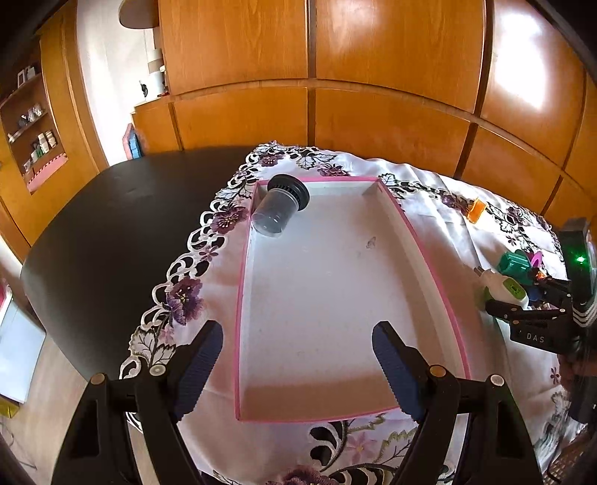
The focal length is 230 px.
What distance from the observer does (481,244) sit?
0.278 meters

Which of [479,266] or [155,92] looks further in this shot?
[155,92]

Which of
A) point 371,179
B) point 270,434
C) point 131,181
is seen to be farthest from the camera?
point 131,181

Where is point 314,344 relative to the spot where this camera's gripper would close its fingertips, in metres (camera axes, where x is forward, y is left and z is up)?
(0.061, -0.016, -0.039)

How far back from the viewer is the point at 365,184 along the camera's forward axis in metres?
0.322

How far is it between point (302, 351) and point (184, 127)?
2.090ft

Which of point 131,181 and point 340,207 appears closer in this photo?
point 340,207

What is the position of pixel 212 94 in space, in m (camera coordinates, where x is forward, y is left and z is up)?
(0.428, 0.207, 0.408)

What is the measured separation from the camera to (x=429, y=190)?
36.3cm

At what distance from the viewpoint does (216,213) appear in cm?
31.9

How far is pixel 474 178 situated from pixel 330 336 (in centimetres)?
56.3

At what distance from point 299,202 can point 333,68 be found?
339 mm

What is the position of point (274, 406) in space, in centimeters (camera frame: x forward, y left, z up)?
(15.6, 1.8, -11.6)

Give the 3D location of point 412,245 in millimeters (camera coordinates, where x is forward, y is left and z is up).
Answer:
(240, -133, 17)

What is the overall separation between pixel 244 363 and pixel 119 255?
0.892ft

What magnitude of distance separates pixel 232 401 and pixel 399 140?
559 millimetres

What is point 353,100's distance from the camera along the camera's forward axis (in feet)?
1.288

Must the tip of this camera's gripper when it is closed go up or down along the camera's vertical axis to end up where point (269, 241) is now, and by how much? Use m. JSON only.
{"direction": "up", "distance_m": 0.058}

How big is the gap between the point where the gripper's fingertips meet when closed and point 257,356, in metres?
0.080

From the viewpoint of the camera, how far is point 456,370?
5.85 inches

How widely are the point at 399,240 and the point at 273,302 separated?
0.564 ft

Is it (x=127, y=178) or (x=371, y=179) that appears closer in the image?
(x=371, y=179)

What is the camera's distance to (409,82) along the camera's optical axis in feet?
1.064

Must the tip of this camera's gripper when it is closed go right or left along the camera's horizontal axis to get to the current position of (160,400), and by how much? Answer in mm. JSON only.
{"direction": "left", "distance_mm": 43}

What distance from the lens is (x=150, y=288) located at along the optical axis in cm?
23.8

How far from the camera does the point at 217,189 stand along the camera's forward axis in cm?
36.9

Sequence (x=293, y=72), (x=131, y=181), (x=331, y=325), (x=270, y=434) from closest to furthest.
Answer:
1. (x=270, y=434)
2. (x=331, y=325)
3. (x=293, y=72)
4. (x=131, y=181)
